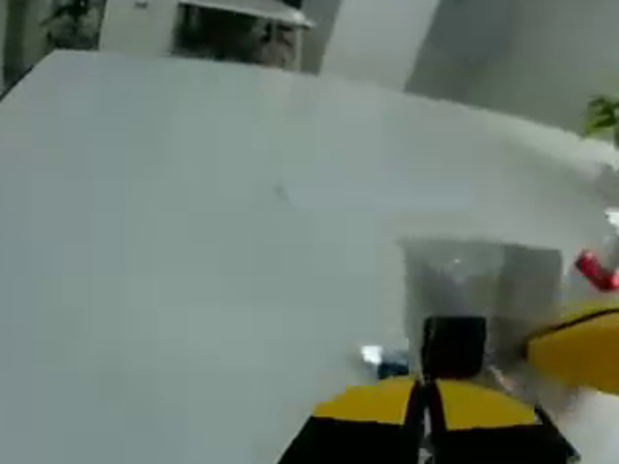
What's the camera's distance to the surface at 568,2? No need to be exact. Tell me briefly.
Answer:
Along the camera's viewing axis, the surface at 568,2 is 203cm out.
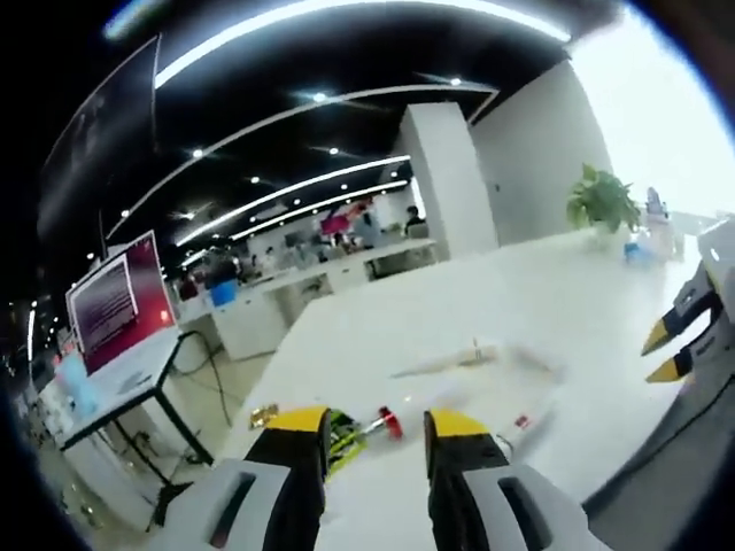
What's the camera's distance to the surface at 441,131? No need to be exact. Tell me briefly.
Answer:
Along the camera's viewing axis, the surface at 441,131 is 239cm out.
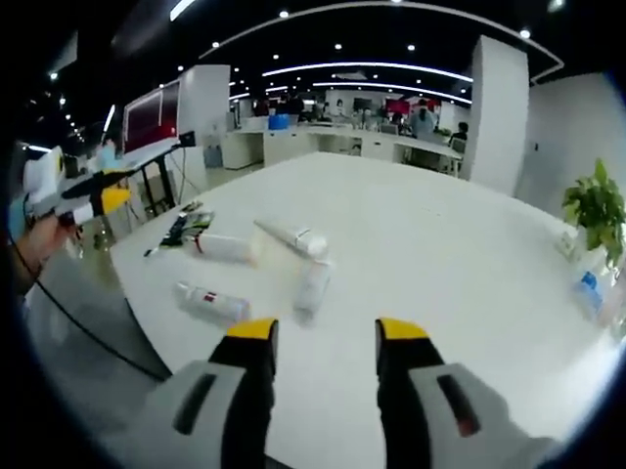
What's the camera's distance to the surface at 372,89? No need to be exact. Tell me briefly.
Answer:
Along the camera's viewing axis, the surface at 372,89 is 446cm out.
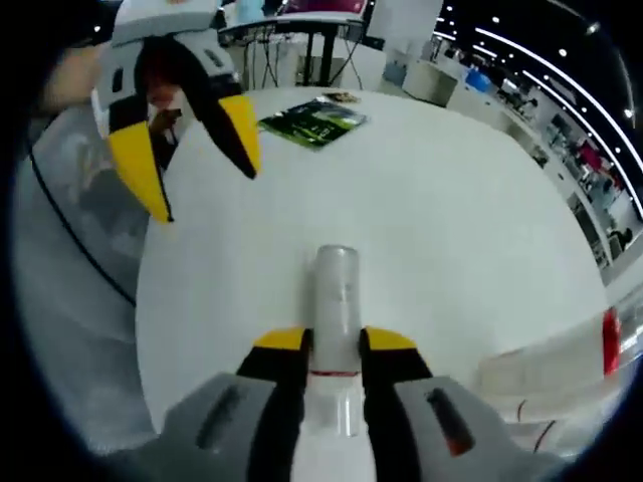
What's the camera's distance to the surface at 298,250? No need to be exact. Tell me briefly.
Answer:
Along the camera's viewing axis, the surface at 298,250 is 16cm out.
